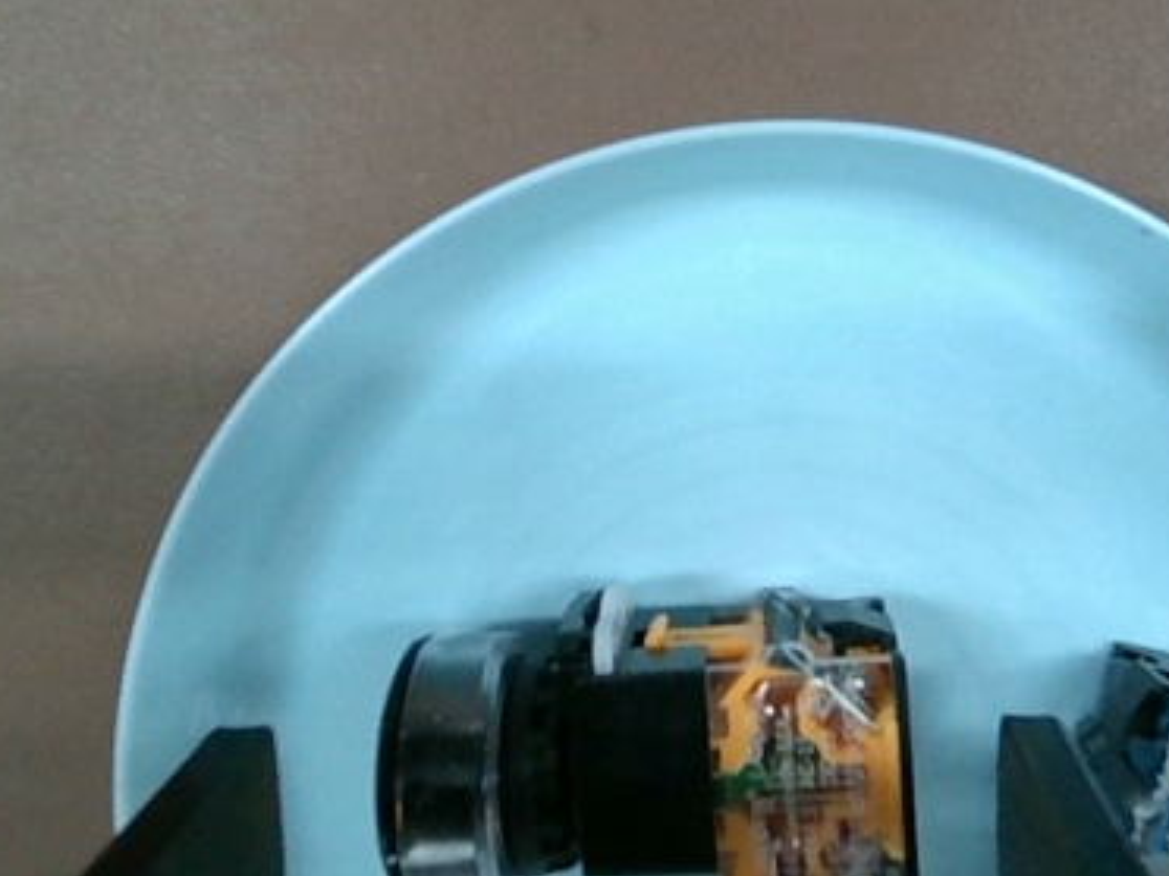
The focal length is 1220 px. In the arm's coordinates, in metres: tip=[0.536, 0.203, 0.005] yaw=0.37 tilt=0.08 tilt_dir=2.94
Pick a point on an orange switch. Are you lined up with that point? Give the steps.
Orange switch: pixel (652, 795)
Where the gripper would land: (646, 747)
Gap right in the image ≈ 0.003 m
Gap up in the image ≈ -0.001 m
Image right, in the arm's axes = (cos(yaw), sin(yaw)) = (cos(0.37), sin(0.37)) = (0.932, 0.362)
Image up, in the arm's axes = (-sin(yaw), cos(yaw)) = (-0.362, 0.932)
Move = gap right · image right + gap up · image up = 0.003 · (0.932, 0.362) + (-0.001) · (-0.362, 0.932) = (0.003, 0.000) m
New position = tip + move = (0.536, 0.203) + (0.003, 0.000) = (0.539, 0.203) m
Length of the move = √(0.003² + 0.000²) = 0.003 m
Lined up (within 0.02 m)? 0.003 < 0.02, so yes
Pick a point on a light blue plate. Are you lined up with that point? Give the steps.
Light blue plate: pixel (812, 337)
Where the gripper would land: (646, 747)
Gap right in the image ≈ 0.023 m
Gap up in the image ≈ 0.054 m
Image right, in the arm's axes = (cos(yaw), sin(yaw)) = (cos(0.37), sin(0.37)) = (0.932, 0.362)
Image up, in the arm's axes = (-sin(yaw), cos(yaw)) = (-0.362, 0.932)
Move = gap right · image right + gap up · image up = 0.023 · (0.932, 0.362) + 0.054 · (-0.362, 0.932) = (0.002, 0.059) m
New position = tip + move = (0.536, 0.203) + (0.002, 0.059) = (0.538, 0.262) m
Length of the move = √(0.002² + 0.059²) = 0.059 m
Lined up (within 0.02 m)? 0.059 ≥ 0.02, so no
